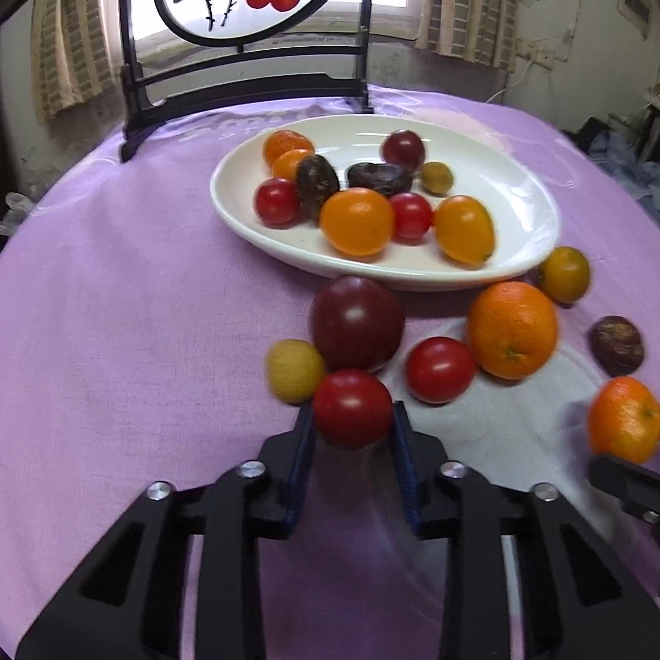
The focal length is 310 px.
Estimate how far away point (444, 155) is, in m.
0.261
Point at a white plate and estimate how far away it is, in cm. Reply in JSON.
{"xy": [523, 209], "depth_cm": 20.6}
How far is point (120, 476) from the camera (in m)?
0.099
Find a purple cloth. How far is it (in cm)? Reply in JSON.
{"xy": [117, 333], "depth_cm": 14.0}
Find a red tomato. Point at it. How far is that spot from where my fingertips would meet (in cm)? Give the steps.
Where the fingertips would meet: pixel (351, 415), depth ≈ 13.1 cm
Red tomato: pixel (441, 369), depth ≈ 11.8 cm
Forward = object depth − fingertip depth = 11.8 − 13.1 = -1.3 cm
Right of the fingertips ≈ 3.5 cm
Down from the fingertips ≈ -2.1 cm
Total distance = √(forward² + right² + down²) = √((-1.3)² + 3.5² + (-2.1)²) = 4.3 cm
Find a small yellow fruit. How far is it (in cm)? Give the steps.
Location: (295, 367)
Edge pixels: (292, 340), (298, 403)
Span in the image = √((298 − 292)² + (403 − 340)²) = 63 px
Physical span ≈ 2.5 cm
Depth = focal length × physical span / span in the image = 310 × 2.5 / 63 = 12.3 cm
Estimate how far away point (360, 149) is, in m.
0.261
